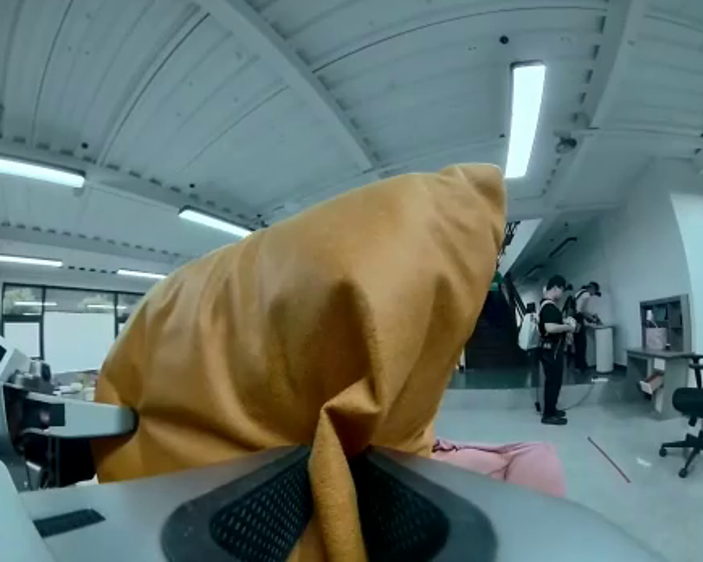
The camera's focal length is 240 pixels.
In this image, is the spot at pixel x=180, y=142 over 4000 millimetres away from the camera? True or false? False
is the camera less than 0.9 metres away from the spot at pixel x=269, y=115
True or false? False
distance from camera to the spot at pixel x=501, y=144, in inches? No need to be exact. 84 inches
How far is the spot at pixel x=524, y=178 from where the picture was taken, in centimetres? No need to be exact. 262 centimetres
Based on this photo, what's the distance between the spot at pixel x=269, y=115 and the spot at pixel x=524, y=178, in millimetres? 2847 millimetres
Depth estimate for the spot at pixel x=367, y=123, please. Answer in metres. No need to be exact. 1.94 metres
